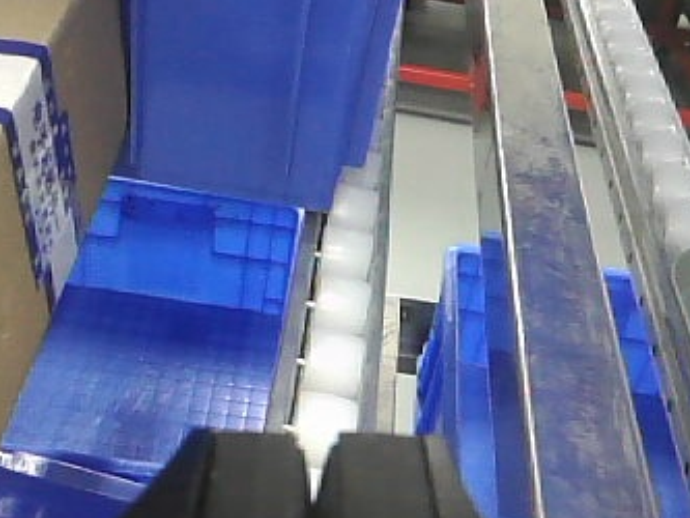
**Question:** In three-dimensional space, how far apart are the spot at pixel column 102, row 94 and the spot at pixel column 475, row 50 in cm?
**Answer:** 28.8 centimeters

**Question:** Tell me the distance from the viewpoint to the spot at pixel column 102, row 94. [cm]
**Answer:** 34.3 centimeters

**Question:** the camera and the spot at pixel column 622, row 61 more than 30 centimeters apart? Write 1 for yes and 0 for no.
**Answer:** 1

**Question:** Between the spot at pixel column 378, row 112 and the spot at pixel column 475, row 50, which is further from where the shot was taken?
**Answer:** The spot at pixel column 475, row 50

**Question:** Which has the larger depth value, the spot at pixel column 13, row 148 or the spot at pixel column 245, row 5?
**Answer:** The spot at pixel column 245, row 5

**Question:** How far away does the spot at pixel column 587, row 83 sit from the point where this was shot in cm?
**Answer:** 70.9 centimeters

